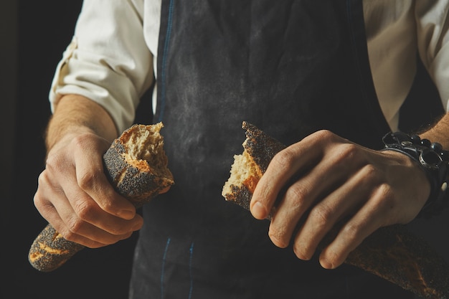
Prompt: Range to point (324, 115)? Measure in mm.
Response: Maybe 871mm.

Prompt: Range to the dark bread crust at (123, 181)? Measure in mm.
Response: Maybe 768mm.

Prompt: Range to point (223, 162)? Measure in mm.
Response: Maybe 887mm.

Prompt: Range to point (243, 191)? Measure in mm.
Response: Maybe 745mm.

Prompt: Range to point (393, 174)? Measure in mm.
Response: Maybe 734mm.

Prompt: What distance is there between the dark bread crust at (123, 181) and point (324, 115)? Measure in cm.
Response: Approximately 23.6cm.

